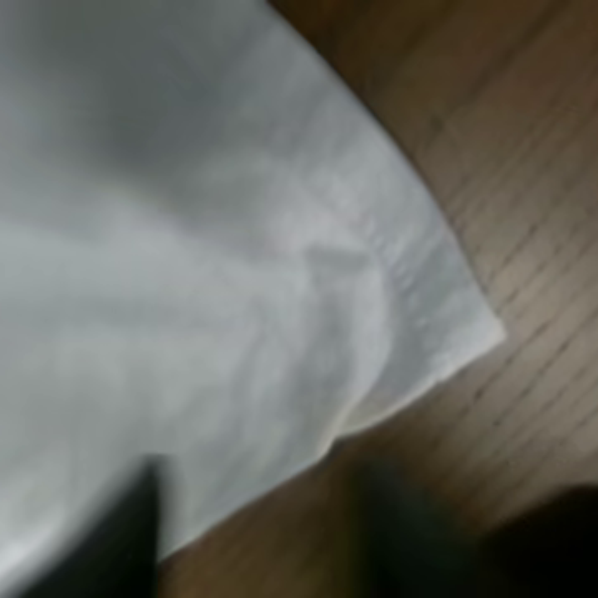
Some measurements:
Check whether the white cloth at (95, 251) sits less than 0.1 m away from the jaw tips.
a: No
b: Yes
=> b
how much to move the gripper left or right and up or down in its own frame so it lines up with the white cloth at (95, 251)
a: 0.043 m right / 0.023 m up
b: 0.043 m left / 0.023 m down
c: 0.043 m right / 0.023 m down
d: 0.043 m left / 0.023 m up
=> d
